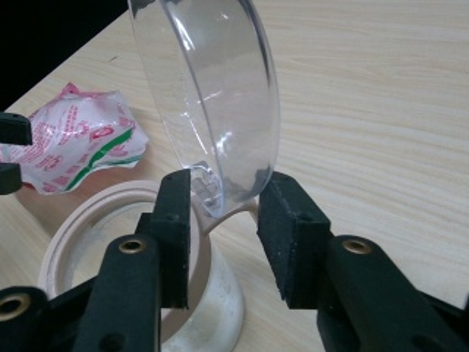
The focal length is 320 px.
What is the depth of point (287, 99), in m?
0.302
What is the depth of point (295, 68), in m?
0.326
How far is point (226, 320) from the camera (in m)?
0.194
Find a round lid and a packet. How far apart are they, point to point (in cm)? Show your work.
Round lid: at (205, 55), depth ≈ 6.2 cm
Packet: at (88, 135), depth ≈ 29.5 cm
Offset in the image plane ≈ 10.3 cm
Depth offset = 29.5 - 6.2 = 23.3 cm
Distance = √(offset in the image plane² + depth offset²) = √(10.3² + 23.3²) = 25.5 cm
